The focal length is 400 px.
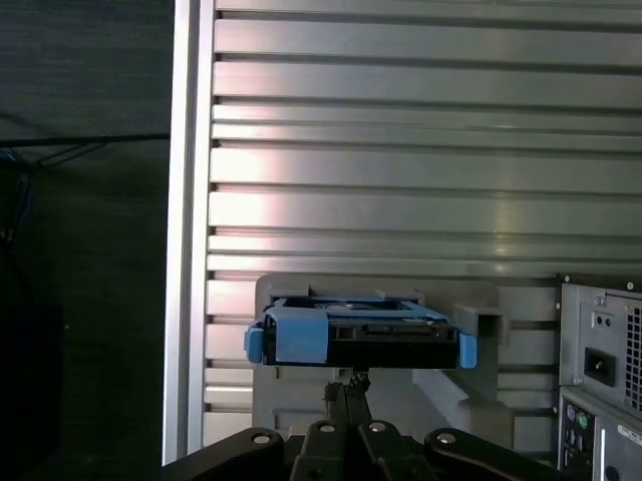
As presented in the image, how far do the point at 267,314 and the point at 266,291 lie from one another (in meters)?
0.129

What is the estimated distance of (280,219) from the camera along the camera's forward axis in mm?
360

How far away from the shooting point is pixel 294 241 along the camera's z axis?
1.178 feet

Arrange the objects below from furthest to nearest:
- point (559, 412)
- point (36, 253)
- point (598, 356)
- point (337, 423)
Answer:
point (36, 253), point (559, 412), point (598, 356), point (337, 423)

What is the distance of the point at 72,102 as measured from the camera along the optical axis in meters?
1.195

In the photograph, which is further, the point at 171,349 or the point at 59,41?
the point at 59,41

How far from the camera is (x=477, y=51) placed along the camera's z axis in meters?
0.362

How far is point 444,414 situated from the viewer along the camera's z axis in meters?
0.252

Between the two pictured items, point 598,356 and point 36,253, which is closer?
point 598,356

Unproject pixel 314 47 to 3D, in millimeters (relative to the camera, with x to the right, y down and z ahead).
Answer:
(-5, -182, 361)

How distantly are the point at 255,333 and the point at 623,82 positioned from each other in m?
0.405

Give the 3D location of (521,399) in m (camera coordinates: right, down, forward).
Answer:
(0.184, 0.140, 0.359)

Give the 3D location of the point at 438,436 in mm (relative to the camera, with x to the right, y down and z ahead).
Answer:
(35, 56, 115)

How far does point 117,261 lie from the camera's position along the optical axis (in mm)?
1174

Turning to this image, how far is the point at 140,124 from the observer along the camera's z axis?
3.908 feet

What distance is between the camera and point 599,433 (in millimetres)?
298

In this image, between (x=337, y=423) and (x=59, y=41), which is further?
(x=59, y=41)

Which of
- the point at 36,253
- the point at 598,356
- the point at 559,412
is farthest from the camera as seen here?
the point at 36,253

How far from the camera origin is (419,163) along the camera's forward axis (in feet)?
1.185

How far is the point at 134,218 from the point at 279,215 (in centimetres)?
96.7

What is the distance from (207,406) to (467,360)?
0.255 m

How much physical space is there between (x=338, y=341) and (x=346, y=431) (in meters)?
0.083

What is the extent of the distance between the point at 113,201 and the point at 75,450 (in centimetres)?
74.4
